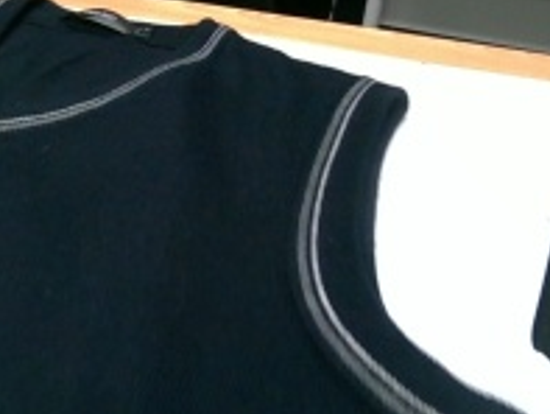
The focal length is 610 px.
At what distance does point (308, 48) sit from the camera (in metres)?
0.390

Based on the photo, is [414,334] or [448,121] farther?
[448,121]

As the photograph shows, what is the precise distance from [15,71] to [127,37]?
78mm

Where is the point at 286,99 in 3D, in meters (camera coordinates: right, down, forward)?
(0.004, -0.054, 0.309)

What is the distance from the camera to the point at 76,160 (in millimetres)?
248

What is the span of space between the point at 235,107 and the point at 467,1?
1434 millimetres

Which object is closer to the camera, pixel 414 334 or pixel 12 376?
pixel 12 376

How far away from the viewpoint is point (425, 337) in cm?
20.3

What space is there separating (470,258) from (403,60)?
0.604ft

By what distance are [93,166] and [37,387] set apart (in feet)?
0.357

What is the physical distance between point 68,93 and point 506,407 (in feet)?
0.783

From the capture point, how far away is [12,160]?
0.804 ft

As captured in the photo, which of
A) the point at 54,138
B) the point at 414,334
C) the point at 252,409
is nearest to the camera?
the point at 252,409

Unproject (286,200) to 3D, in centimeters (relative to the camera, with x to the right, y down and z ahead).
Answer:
(0.3, -0.3, 24.1)

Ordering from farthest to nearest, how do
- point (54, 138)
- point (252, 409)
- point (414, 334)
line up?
1. point (54, 138)
2. point (414, 334)
3. point (252, 409)

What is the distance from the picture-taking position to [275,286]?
0.656 feet

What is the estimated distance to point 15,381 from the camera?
162 millimetres

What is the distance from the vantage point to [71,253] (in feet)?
0.671

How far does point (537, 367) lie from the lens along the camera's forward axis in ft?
0.648

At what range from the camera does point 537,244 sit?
246mm

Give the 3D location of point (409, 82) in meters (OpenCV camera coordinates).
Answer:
(0.073, -0.070, 0.355)

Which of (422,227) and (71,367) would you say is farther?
(422,227)
